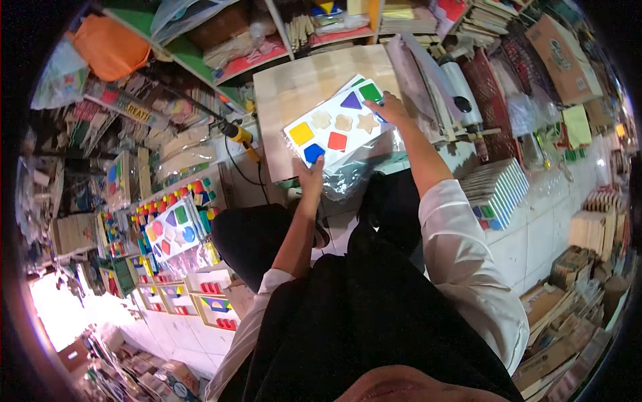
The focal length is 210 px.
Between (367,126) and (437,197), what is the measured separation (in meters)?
0.315

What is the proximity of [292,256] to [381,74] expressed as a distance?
0.600 meters

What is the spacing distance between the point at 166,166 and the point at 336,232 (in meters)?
0.969

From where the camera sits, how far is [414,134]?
15.70 inches

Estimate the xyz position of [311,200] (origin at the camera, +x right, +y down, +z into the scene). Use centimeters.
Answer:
(-4.2, -0.6, 46.1)

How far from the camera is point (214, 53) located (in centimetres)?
46.7

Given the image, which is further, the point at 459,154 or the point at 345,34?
the point at 459,154

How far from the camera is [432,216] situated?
297 millimetres

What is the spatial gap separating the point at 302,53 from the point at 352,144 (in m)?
0.385

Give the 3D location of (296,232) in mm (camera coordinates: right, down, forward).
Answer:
(-72, 61, 432)

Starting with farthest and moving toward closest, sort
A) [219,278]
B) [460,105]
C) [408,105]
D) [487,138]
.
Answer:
[219,278], [487,138], [408,105], [460,105]

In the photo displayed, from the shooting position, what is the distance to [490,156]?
78.4 cm

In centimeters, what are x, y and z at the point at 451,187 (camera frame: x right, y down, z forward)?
(20.1, -2.7, 29.8)

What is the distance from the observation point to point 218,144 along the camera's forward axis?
0.926 metres

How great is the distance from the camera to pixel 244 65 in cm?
54.1

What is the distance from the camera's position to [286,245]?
0.420m

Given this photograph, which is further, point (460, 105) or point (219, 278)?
point (219, 278)

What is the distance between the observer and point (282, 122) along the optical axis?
0.580 m

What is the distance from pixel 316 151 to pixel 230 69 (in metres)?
0.458

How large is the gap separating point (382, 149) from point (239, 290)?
827 mm

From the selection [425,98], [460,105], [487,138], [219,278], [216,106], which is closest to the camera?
[460,105]

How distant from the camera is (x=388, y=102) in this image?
1.588ft
